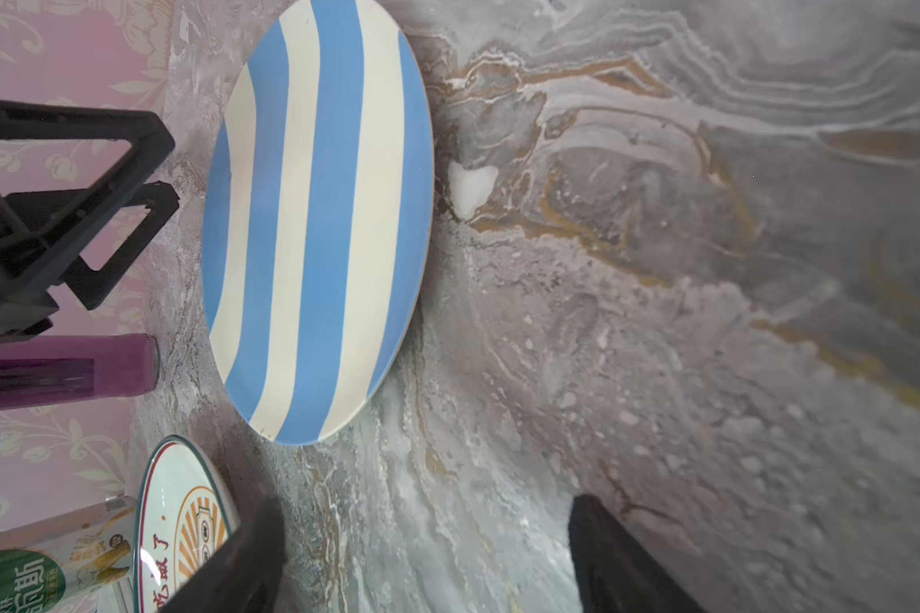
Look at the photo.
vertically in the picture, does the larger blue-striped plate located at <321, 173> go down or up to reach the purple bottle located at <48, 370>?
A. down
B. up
A
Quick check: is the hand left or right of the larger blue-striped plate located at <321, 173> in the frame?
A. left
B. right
B
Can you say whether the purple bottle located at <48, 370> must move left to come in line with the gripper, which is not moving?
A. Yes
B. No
B
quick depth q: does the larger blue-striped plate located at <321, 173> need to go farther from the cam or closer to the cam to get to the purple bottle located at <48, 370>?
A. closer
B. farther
B
